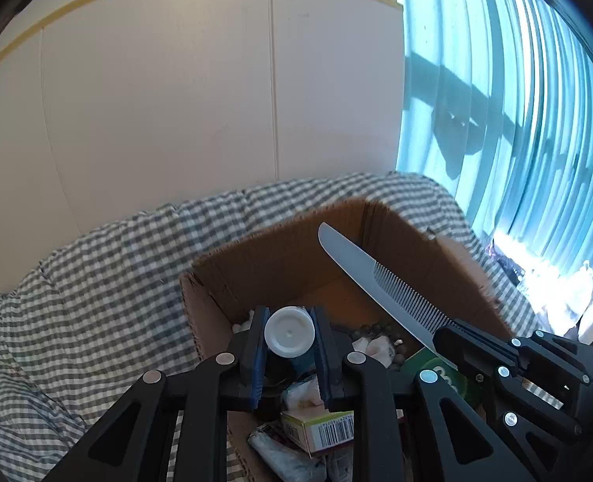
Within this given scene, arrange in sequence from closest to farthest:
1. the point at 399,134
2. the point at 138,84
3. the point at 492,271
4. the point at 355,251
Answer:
1. the point at 355,251
2. the point at 138,84
3. the point at 492,271
4. the point at 399,134

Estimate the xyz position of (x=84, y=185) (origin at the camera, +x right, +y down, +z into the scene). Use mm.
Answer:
(-349, -98, 277)

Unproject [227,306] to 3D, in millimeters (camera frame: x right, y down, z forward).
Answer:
(-87, 81, 286)

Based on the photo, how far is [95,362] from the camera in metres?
0.240

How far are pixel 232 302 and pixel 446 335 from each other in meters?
0.244

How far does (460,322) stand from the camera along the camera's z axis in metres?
0.107

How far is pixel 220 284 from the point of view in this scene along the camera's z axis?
0.847 ft

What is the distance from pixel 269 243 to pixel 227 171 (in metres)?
0.212

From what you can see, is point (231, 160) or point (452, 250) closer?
point (452, 250)

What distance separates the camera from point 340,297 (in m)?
0.342

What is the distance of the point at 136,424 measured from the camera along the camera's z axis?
0.041 m

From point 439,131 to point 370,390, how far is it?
0.893 metres

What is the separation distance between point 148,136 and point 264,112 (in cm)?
19.7

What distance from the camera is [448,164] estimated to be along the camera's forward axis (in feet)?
2.474

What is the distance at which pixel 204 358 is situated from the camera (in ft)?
0.517

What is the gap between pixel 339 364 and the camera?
75 mm

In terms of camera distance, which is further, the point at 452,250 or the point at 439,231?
the point at 439,231

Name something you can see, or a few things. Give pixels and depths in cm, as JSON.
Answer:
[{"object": "white-capped tube", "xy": [290, 332], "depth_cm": 8.6}, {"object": "open cardboard box", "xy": [258, 257], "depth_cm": 26.0}, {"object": "comb", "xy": [376, 281], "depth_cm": 15.7}, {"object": "grey-and-white checked cloth", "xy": [101, 277], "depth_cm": 27.3}, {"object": "small barcoded carton", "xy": [321, 430], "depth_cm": 12.4}]
